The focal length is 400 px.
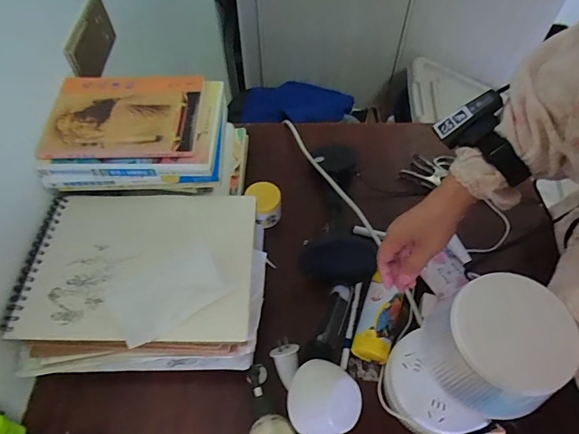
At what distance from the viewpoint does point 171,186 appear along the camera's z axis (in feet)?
1.881

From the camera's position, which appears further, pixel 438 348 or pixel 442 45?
pixel 442 45

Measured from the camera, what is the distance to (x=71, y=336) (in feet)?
1.574

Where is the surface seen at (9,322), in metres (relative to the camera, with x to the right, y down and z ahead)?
(-0.339, 0.127, 0.486)

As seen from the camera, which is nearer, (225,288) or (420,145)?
(225,288)

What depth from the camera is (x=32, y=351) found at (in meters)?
0.497

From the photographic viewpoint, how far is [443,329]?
0.510 metres

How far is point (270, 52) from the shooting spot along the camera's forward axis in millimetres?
1299

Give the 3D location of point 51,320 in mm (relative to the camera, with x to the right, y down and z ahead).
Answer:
(-288, 125, 486)

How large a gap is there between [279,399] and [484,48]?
1.185 meters

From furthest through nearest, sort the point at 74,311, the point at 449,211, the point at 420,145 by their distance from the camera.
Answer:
the point at 420,145, the point at 74,311, the point at 449,211

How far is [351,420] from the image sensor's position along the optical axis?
0.464 meters

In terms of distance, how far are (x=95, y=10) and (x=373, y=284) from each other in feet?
2.288

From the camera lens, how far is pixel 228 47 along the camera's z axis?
159.6 cm

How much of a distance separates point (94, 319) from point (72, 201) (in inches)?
7.96

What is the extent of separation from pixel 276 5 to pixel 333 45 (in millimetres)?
311

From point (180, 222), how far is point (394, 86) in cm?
97.8

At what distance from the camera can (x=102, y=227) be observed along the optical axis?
0.565 m

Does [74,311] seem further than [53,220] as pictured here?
No

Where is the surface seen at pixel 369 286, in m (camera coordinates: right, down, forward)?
(0.117, 0.101, 0.589)

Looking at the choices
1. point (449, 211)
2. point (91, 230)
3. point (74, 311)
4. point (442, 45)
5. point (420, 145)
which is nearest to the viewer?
point (449, 211)

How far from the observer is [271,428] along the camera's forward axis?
18.62 inches

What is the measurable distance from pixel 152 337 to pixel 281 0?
106.3 cm
